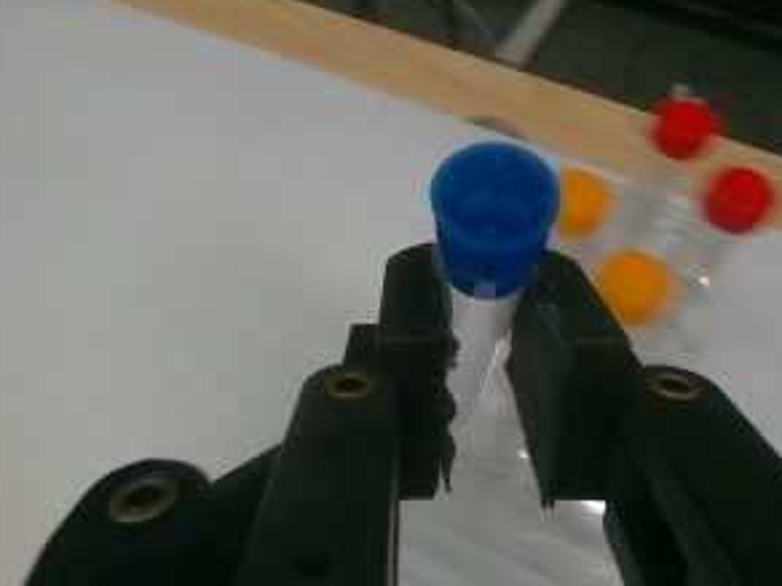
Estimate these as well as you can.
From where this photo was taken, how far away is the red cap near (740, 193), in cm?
17.8 cm, roughly.
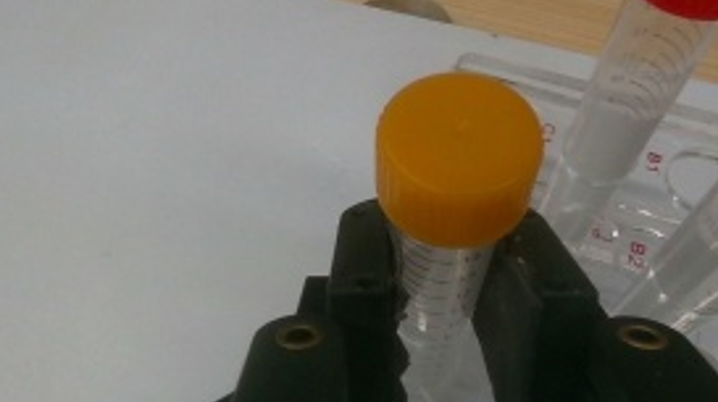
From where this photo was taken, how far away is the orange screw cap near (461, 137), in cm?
5.6 cm, roughly.
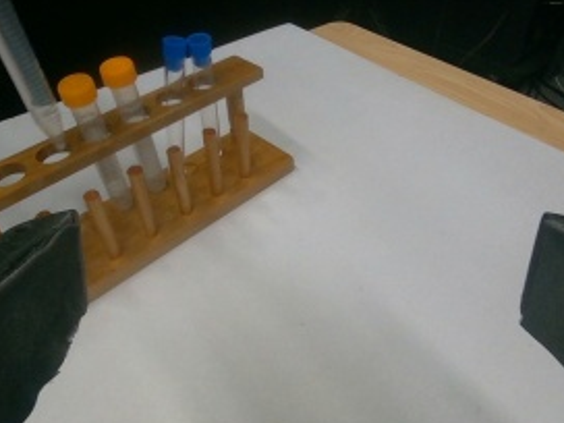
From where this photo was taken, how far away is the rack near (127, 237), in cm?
32.4 cm, roughly.
